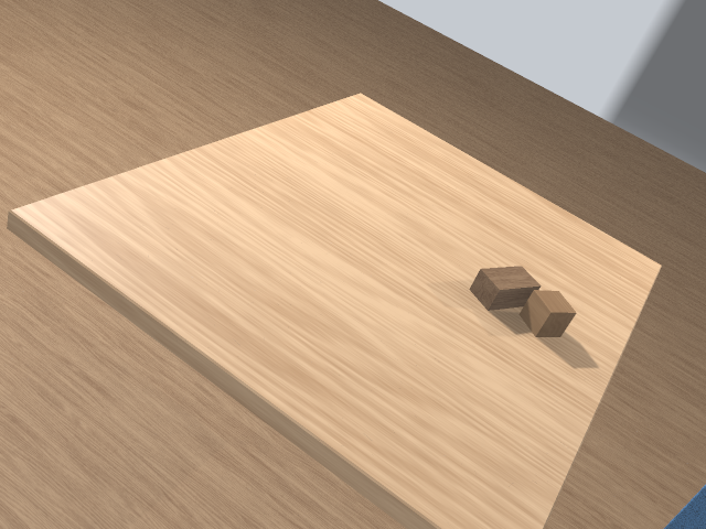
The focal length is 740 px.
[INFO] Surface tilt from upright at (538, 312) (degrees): 0 deg
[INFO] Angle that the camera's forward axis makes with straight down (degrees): 57 deg
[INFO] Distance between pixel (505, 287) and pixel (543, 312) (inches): 2.5 inches
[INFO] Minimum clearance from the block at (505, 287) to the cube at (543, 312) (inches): 0.6 inches
